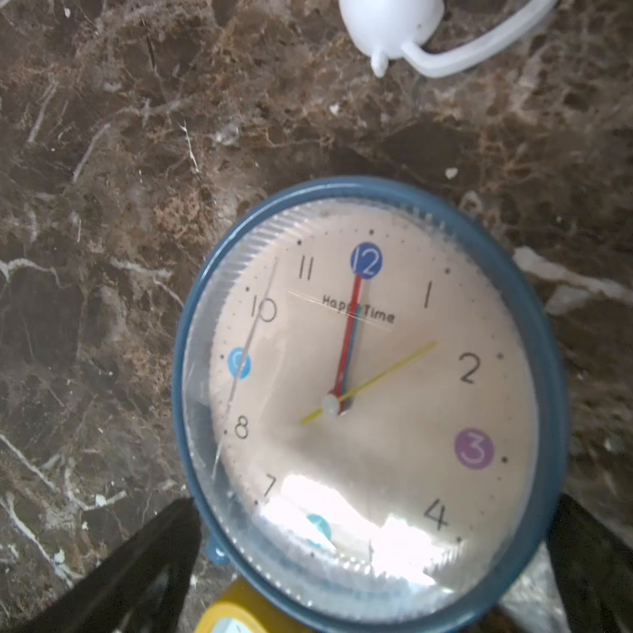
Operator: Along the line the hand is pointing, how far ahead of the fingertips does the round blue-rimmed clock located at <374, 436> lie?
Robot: 1.7 cm.
